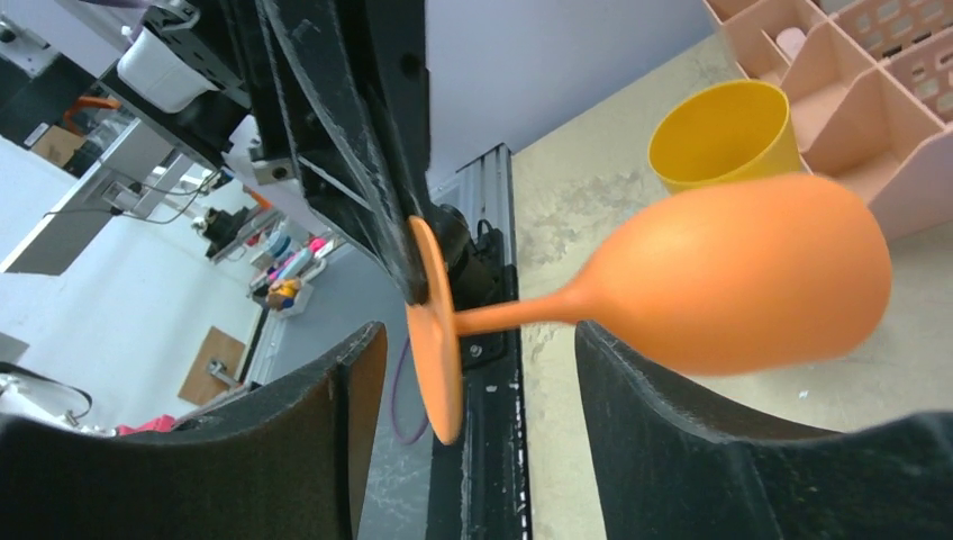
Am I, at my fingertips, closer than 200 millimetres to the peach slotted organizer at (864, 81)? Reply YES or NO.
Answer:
NO.
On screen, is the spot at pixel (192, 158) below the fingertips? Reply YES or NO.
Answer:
NO.
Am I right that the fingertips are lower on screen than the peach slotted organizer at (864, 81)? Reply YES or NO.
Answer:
YES.
